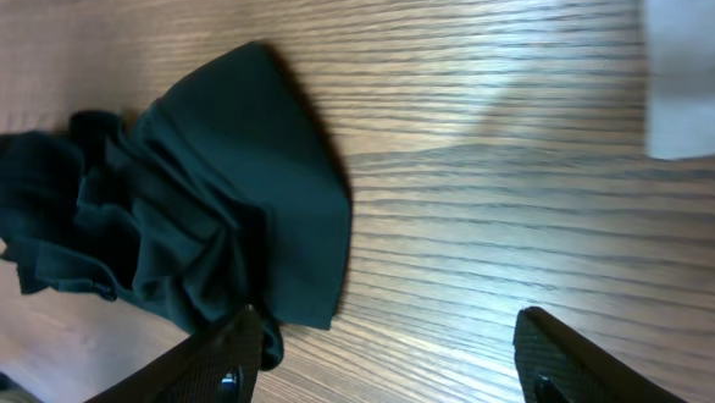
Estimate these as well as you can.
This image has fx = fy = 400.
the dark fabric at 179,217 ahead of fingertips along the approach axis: 0.12 m
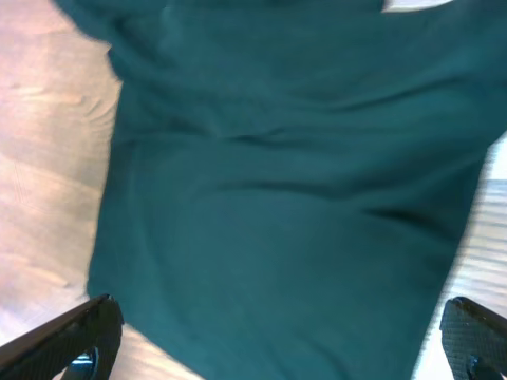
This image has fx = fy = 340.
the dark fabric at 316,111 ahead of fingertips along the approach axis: 0.24 m
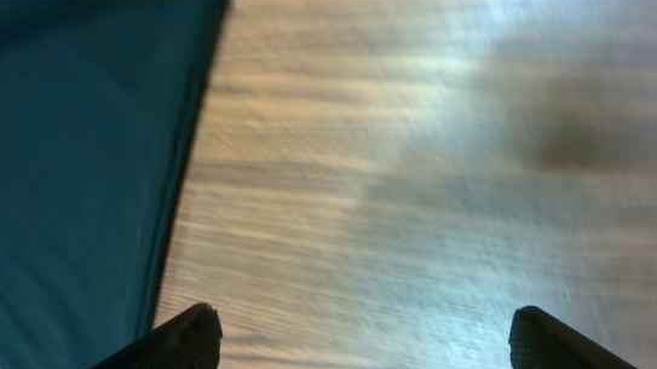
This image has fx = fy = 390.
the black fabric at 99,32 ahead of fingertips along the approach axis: 0.13 m
